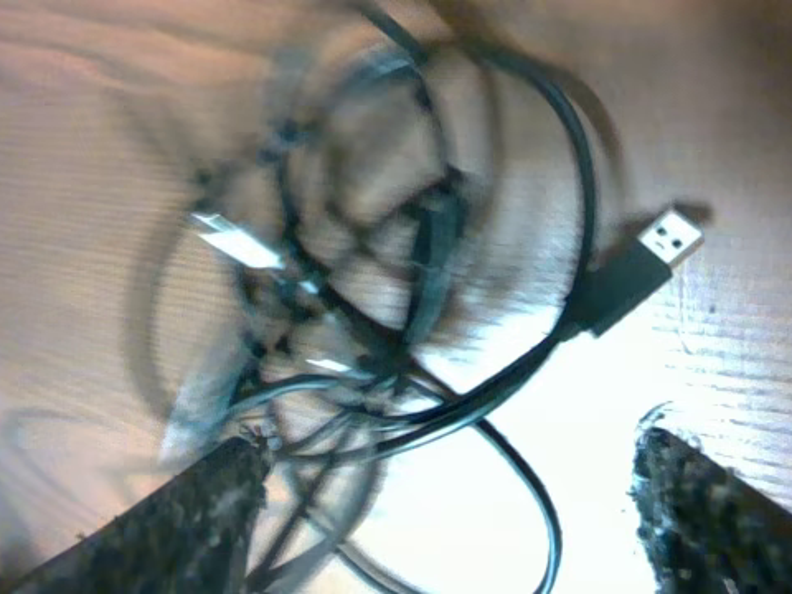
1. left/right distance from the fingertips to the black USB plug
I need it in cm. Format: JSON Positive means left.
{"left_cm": -5.7}
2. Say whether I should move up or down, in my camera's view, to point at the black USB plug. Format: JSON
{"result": "up"}
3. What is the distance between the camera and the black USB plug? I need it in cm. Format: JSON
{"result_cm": 15.6}
